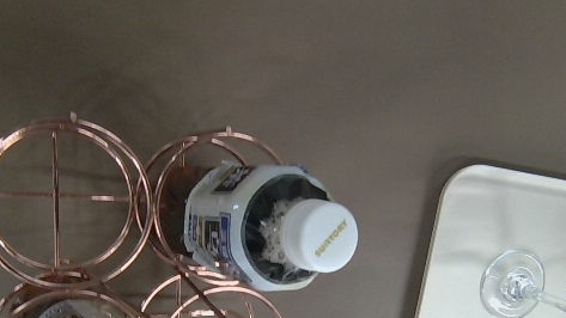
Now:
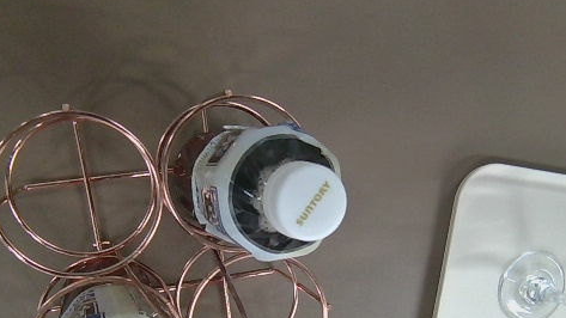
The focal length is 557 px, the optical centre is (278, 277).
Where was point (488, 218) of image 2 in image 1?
[472, 216]
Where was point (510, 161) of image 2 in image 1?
[494, 163]
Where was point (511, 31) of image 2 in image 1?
[498, 37]
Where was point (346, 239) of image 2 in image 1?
hidden
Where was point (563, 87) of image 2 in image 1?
[547, 92]
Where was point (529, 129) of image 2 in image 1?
[513, 132]
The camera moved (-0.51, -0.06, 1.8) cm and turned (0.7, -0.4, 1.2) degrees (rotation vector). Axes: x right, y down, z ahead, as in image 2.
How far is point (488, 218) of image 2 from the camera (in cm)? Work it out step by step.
Same point in image 1: (472, 216)
Lens distortion: small
Corrected for the turn = (472, 216) rotated by (-0.7, 0.4, -1.2) degrees = (475, 219)
Disparity in x = 475 − 488 = -13 px
Pixels from centre = 475 − 278 = 197 px
Depth = (focal length × move right − pixels from centre × move ahead) / disparity = (557 × (-0.51) − 197 × 1.8) / (-13) = (-284.07 − 354.6) / (-13) = -638.67 / (-13) = 49.1 cm
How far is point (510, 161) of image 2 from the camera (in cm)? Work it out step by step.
Same point in image 1: (494, 163)
Lens distortion: small
Corrected for the turn = (494, 163) rotated by (-0.7, 0.4, -1.2) degrees = (496, 165)
Disparity in x = 496 − 510 = -14 px
Pixels from centre = 496 − 278 = 218 px
Depth = (focal length × move right − pixels from centre × move ahead) / disparity = (557 × (-0.51) − 218 × 1.8) / (-14) = (-284.07 − 392.4) / (-14) = -676.47 / (-14) = 48.3 cm
